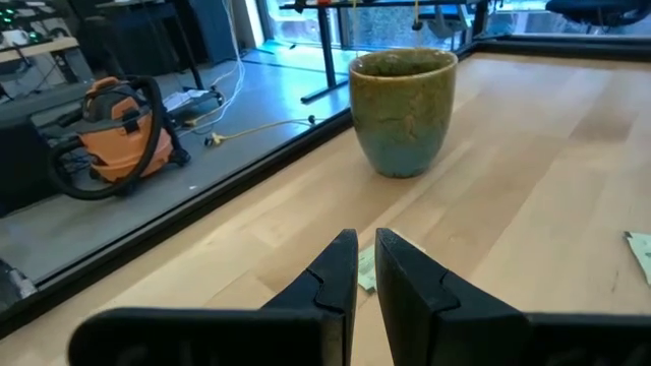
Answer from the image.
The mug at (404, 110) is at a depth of 286 mm.
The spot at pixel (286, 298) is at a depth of 62 mm.
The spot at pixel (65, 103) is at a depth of 2407 mm.
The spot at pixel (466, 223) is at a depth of 283 mm.
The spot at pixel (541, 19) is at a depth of 2904 mm.
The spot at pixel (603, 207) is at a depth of 276 mm.
